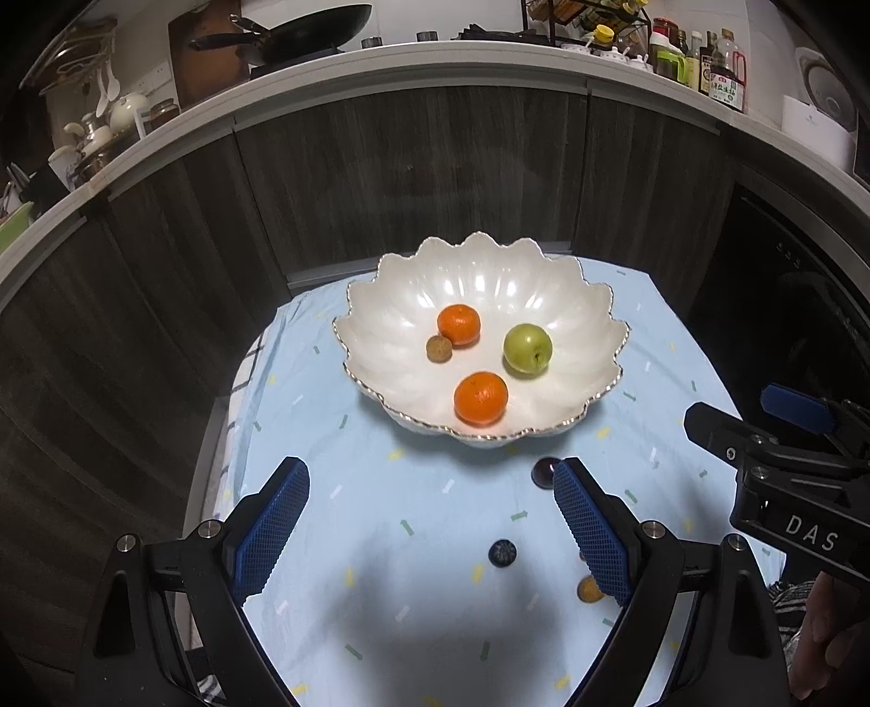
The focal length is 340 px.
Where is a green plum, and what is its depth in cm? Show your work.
Location: (527, 342)
Edge pixels: (520, 372), (535, 325)
Apparent size = sqrt((535 - 520)**2 + (372 - 325)**2) = 49 px
Real size ~ 4.7 cm
Depth = focal length * real size / apparent size = 340 * 4.7 / 49 = 32.6 cm
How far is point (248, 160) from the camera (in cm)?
41.6
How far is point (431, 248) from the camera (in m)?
0.395
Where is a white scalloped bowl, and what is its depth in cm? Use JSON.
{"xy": [511, 283], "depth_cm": 39.5}
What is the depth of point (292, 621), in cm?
18.7
